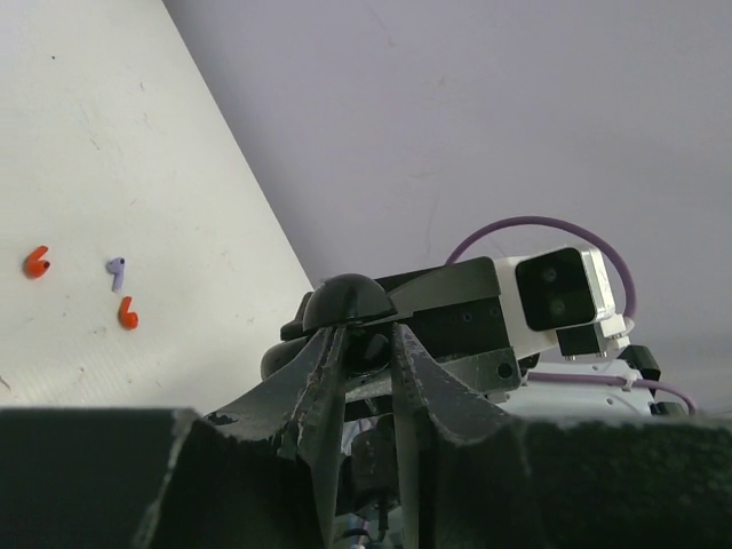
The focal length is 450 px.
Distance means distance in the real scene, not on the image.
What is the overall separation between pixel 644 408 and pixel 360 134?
0.545m

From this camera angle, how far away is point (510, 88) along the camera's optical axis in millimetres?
654

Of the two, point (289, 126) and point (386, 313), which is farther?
point (289, 126)

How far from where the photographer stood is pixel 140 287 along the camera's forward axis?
0.440 meters

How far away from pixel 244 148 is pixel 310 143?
12.0 centimetres

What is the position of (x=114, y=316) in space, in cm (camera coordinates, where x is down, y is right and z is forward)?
(3.4, -22.8, 40.3)

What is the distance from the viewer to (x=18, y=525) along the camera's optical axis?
0.030m

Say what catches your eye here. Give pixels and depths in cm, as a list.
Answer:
- lilac earbud (116, 270): 41.9 cm

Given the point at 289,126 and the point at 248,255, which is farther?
the point at 289,126

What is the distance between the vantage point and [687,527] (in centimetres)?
2.9

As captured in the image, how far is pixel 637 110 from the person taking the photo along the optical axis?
62.1cm

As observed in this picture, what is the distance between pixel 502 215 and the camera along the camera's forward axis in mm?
704

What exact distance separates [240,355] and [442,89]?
0.482 m

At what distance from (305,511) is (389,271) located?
69.8cm

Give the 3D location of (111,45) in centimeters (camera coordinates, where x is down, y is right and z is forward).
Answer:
(-28.8, -31.4, 54.7)

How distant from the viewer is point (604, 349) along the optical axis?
0.792ft

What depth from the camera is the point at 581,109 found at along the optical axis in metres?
0.638

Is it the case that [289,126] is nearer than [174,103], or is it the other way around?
[174,103]
